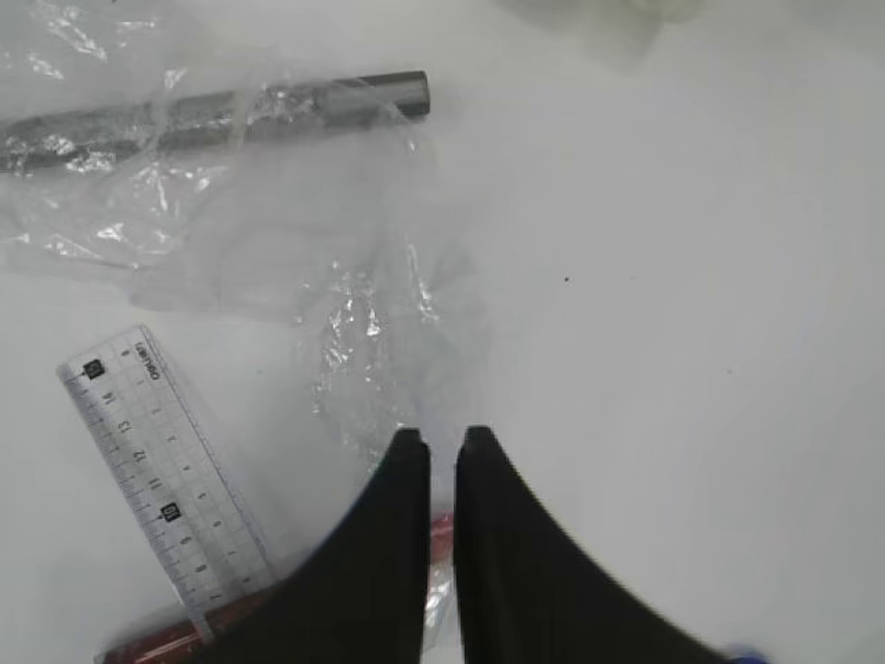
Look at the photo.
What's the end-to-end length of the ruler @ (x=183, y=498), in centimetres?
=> 9.0 cm
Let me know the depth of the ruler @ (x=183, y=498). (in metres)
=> 0.214 m
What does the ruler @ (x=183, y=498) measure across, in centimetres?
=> 3.0 cm
